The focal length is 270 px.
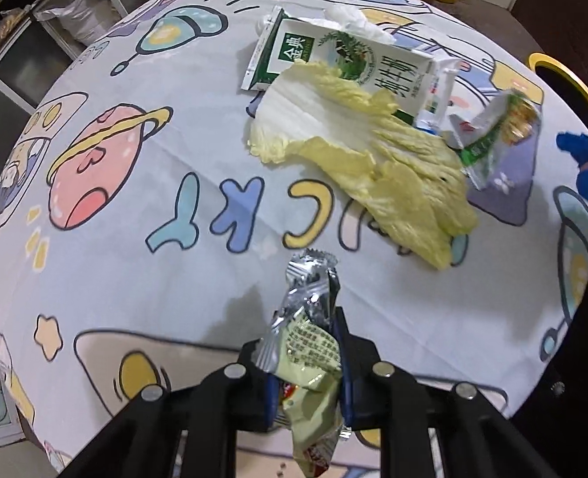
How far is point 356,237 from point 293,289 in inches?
3.58

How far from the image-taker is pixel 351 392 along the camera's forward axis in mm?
71

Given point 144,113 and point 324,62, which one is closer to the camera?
point 324,62

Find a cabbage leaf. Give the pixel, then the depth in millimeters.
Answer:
(365, 158), 168 millimeters

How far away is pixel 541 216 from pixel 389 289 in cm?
16.2

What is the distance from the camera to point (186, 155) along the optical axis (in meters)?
0.214

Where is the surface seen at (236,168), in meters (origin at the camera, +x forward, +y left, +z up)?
(0.205, 0.045, 0.055)

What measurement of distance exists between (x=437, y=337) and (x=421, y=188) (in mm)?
99

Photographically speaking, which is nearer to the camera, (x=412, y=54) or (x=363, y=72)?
(x=412, y=54)

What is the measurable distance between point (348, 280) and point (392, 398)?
11.4cm

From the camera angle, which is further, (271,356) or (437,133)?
(437,133)

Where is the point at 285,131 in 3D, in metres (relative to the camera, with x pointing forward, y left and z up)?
(0.208, 0.007, 0.087)

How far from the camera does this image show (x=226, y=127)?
217 millimetres

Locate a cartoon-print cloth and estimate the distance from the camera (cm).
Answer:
(128,171), 21.8 cm

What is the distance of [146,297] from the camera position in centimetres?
18.7

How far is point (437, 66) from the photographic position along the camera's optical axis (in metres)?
0.162

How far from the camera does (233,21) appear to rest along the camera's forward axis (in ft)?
0.881

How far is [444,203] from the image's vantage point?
15.3 cm

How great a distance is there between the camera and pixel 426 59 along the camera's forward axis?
16.1 centimetres
